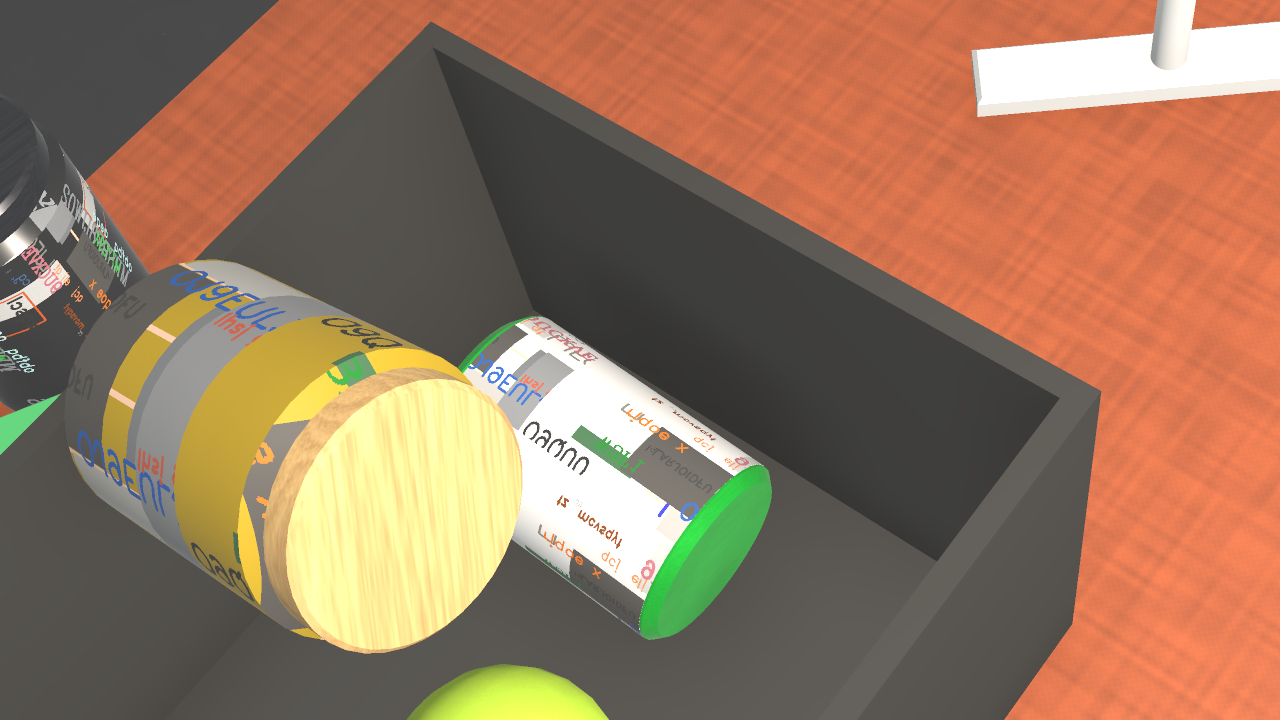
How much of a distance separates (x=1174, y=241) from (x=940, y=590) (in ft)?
0.973

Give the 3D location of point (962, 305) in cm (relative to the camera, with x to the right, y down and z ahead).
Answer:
(12.9, -2.2, 72.9)

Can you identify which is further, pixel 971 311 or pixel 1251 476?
pixel 971 311

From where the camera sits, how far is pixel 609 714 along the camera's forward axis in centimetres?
66.1

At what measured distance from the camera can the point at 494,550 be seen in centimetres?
52.8

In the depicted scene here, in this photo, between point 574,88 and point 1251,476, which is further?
point 574,88

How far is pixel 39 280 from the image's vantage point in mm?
691

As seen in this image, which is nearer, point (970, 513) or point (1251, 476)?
point (970, 513)

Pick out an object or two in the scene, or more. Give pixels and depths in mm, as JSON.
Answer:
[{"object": "can", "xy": [619, 479], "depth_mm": 623}]

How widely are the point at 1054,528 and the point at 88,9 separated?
5.346 ft

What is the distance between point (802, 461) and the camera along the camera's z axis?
0.684 meters

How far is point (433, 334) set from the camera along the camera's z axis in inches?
27.73

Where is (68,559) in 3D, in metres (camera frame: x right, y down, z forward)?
(-0.186, 0.065, 0.595)

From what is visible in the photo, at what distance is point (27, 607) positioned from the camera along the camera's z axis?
590 millimetres

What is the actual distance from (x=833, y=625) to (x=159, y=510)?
10.18 inches

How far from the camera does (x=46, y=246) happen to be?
685 millimetres

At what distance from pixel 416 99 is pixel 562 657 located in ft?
0.694

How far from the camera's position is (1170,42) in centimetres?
74.3
